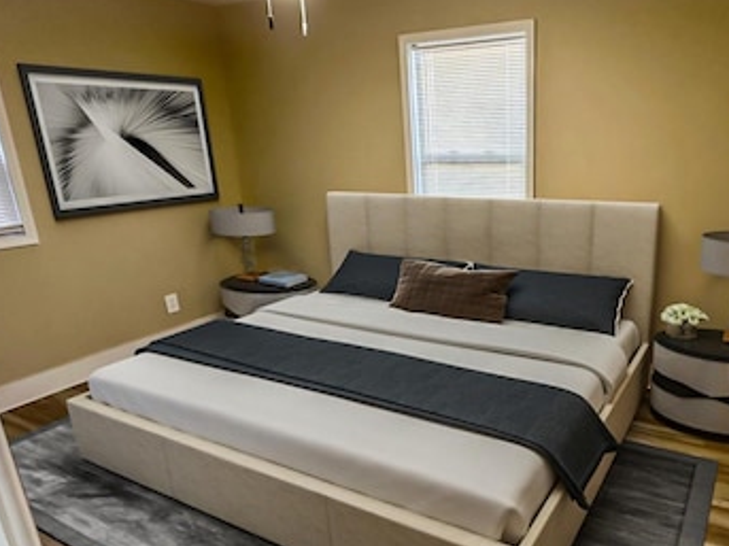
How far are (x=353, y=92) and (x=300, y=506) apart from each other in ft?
9.43

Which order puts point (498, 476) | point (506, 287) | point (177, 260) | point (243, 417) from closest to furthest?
point (498, 476), point (243, 417), point (506, 287), point (177, 260)

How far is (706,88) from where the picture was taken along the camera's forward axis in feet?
8.32

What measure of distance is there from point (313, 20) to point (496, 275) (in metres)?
2.29

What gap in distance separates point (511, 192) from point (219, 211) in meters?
2.24

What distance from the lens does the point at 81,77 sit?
3.85 metres

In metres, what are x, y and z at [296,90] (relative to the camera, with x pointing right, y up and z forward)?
(-0.43, 1.34, 4.25)

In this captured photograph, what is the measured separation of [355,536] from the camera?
1.82 m

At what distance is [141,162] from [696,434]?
3939 mm

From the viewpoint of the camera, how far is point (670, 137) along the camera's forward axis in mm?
2688

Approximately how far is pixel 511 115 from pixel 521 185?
1.42ft

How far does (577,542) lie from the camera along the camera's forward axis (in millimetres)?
1891

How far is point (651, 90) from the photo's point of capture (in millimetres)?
2717

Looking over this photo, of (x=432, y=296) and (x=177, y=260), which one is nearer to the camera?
(x=432, y=296)

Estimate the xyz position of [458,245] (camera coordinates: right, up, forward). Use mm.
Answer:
(648, 179, 3521)

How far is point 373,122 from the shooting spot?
389 cm

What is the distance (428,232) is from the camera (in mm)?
3640

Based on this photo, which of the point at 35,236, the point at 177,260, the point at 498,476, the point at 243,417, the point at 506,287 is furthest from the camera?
the point at 177,260

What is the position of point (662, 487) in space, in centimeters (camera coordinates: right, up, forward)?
(131, -94, 211)

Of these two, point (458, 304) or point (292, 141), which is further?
point (292, 141)

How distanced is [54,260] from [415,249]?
2.23 metres

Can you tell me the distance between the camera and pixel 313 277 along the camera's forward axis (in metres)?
4.59
